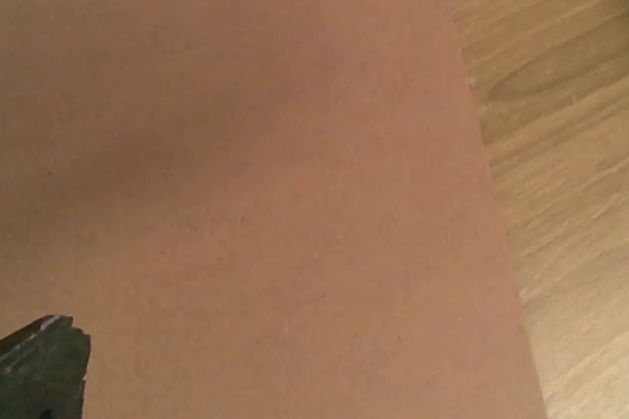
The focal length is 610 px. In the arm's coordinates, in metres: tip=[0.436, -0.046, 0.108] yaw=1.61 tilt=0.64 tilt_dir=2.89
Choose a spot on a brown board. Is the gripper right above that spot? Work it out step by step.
Brown board: at (173, 117)
Going straight down, the gripper lands at: (309, 294)
Offset right in the image ~ -0.042 m
Offset up in the image ~ 0.054 m
Image right, in the arm's axes = (cos(yaw), sin(yaw)) = (cos(1.61), sin(1.61)) = (-0.039, 0.999)
Image up, in the arm's axes = (-sin(yaw), cos(yaw)) = (-0.999, -0.039)
Move = offset right * image right + offset up * image up = -0.042 * (-0.039, 0.999) + 0.054 * (-0.999, -0.039) = (-0.052, -0.044) m
Target = tip + move = (0.436, -0.046) + (-0.052, -0.044) = (0.384, -0.090) m
Distance to move = sqrt((-0.052)**2 + (-0.044)**2) = 0.068 m
Lined up (within 0.02 m)? 0.068 >= 0.02, so no
